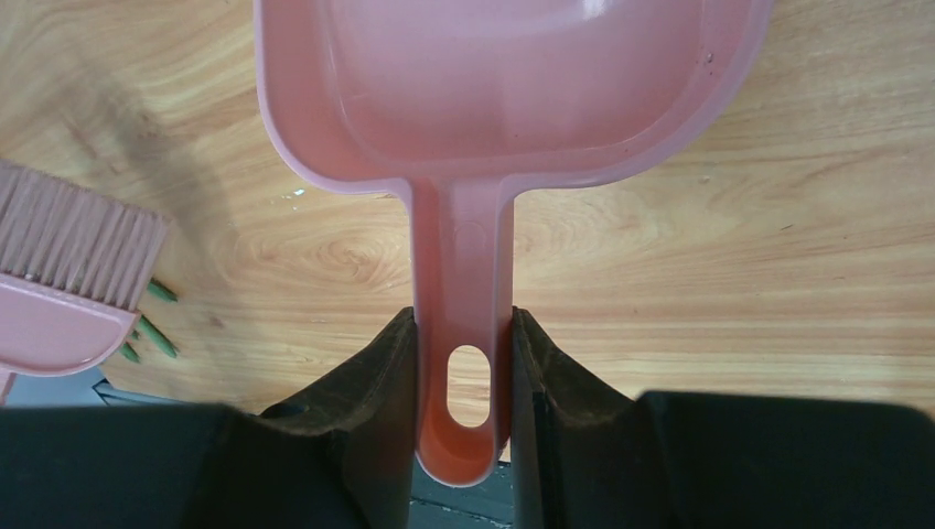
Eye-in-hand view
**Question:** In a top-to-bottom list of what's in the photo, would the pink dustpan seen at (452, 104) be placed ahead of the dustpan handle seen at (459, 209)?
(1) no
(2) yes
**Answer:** 2

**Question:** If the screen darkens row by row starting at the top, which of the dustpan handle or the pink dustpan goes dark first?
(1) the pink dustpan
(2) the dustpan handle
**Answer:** 1

